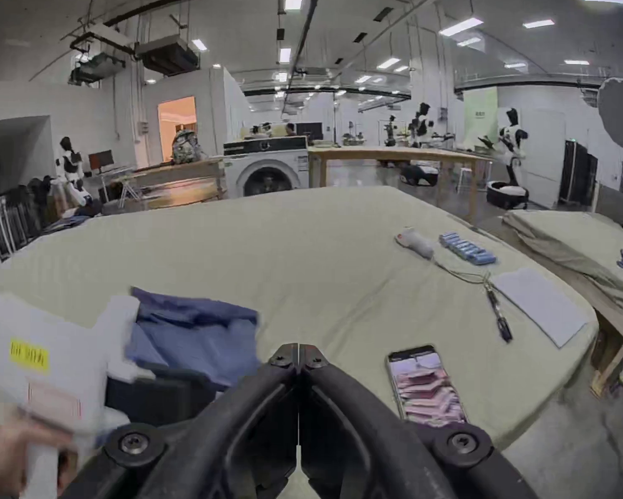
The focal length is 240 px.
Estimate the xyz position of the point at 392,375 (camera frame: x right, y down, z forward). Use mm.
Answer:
(103, 158, 261)

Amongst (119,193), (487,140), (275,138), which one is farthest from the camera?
(119,193)

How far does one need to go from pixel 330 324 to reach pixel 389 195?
84.4 cm

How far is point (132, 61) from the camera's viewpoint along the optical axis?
363.2cm

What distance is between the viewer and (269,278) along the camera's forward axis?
18.87 inches

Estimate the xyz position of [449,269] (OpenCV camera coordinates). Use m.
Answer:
(0.302, 0.046, 0.465)

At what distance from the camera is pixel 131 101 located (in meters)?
4.131

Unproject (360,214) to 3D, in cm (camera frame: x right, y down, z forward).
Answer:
(17.4, -12.2, 81.9)

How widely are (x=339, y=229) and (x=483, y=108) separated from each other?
5172 millimetres

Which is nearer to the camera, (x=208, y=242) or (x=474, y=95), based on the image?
(x=208, y=242)

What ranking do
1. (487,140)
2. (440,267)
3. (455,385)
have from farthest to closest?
(487,140) > (440,267) > (455,385)

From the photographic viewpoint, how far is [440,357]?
0.901 feet

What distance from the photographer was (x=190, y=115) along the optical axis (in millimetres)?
5436

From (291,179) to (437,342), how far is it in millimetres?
1528

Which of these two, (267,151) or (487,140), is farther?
(487,140)

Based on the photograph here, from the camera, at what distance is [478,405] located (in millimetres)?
197

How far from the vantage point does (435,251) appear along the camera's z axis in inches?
21.38

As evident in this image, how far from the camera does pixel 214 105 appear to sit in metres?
5.302

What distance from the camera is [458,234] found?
626 millimetres

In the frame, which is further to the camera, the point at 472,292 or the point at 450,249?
the point at 450,249

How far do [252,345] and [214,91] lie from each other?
7008mm

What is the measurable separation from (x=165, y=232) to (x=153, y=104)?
689.9 centimetres

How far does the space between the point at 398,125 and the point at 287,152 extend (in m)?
6.073
